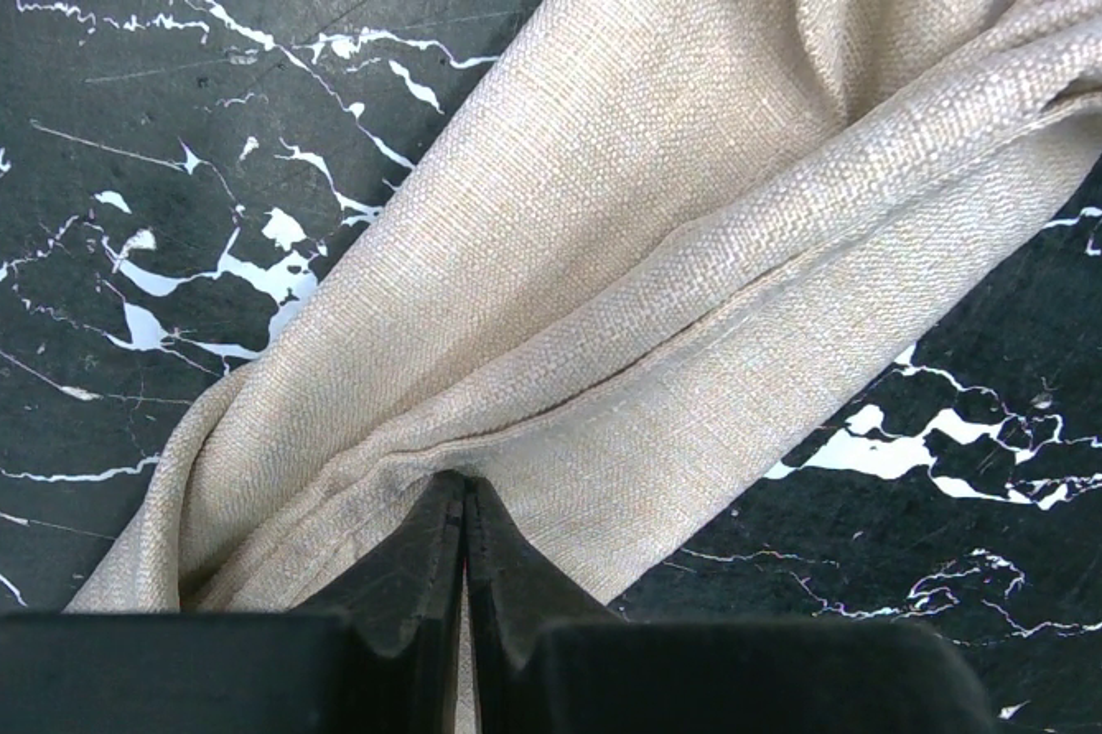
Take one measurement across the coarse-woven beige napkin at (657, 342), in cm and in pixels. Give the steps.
Physical span ≈ 9.0 cm
Endpoints: (466, 103), (762, 473)
Span in the image = √((762 − 466)² + (473 − 103)²) = 474 px
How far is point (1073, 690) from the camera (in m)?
0.20
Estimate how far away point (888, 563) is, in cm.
17.7
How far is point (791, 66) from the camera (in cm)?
12.0
